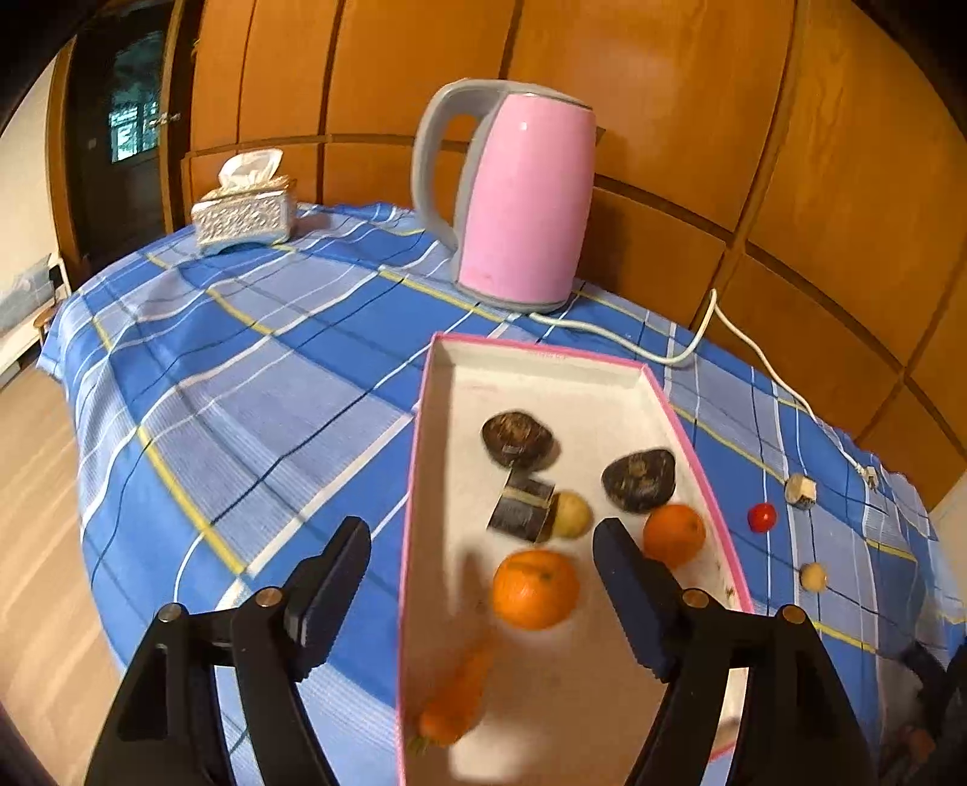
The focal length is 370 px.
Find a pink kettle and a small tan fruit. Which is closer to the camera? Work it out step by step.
Pink kettle: pixel (515, 238), depth ≈ 33.2 cm
Small tan fruit: pixel (572, 514), depth ≈ 19.3 cm
Compare the depths: 19.3 < 33.2
Closer: small tan fruit
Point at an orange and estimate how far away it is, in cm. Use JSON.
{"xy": [535, 585], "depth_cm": 14.9}
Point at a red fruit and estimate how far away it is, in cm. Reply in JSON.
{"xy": [763, 517], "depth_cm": 23.0}
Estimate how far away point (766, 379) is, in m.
0.406
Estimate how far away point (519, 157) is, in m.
0.278
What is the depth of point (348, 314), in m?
0.344
